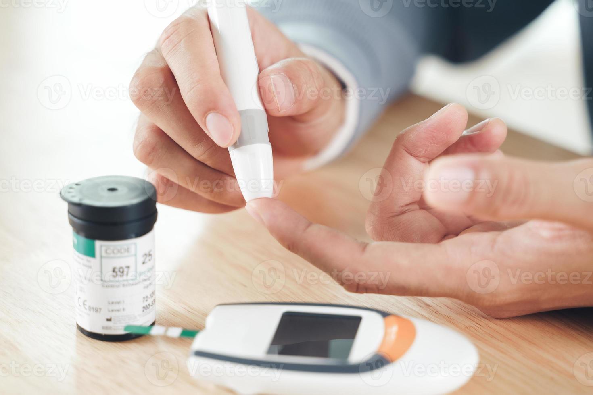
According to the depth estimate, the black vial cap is 280 mm from the camera.
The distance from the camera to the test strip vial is 286 mm.
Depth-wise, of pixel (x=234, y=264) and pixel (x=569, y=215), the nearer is pixel (x=569, y=215).
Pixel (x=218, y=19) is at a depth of 349 mm.
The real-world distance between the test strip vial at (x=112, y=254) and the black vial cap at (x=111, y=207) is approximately 16 mm.
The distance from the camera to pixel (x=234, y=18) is 348 mm.
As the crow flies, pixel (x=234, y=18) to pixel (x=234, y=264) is 100 mm.
